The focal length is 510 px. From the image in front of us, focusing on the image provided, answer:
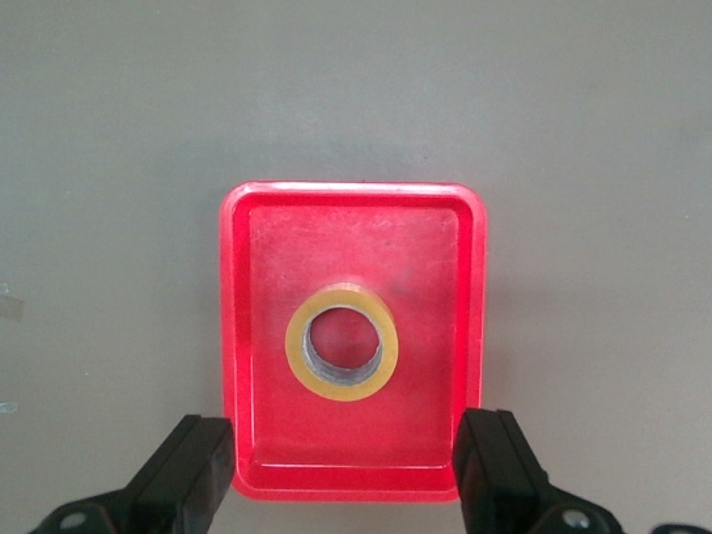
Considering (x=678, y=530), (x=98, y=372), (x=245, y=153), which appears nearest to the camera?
(x=678, y=530)

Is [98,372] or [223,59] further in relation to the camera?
[98,372]

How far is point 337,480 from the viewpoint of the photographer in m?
0.54

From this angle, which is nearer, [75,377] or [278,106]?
[278,106]

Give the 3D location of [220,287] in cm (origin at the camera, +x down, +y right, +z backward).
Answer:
(2.1, -14.3, -54.5)

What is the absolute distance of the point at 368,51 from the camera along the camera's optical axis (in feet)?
1.68

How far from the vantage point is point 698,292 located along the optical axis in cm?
51.9

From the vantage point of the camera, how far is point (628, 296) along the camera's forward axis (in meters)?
0.52

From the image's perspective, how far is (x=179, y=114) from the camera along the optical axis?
528 mm

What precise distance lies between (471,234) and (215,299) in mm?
277

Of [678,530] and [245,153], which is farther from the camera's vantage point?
[245,153]

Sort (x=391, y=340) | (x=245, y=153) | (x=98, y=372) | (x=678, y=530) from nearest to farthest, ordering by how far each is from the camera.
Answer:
1. (x=678, y=530)
2. (x=391, y=340)
3. (x=245, y=153)
4. (x=98, y=372)

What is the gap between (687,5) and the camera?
19.25 inches

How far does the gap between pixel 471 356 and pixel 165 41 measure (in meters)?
0.45

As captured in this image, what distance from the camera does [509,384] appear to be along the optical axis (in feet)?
1.77

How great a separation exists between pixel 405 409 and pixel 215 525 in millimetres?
252

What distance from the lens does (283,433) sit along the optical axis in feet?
1.83

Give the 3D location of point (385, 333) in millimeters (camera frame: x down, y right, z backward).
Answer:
(64, 29, -491)

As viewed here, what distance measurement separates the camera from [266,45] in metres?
0.52

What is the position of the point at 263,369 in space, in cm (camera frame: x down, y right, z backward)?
(11.0, -9.9, -55.0)

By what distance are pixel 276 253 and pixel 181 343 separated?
0.14 meters

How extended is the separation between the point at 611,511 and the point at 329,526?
1.008 ft

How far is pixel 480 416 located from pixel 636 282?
16.01 inches
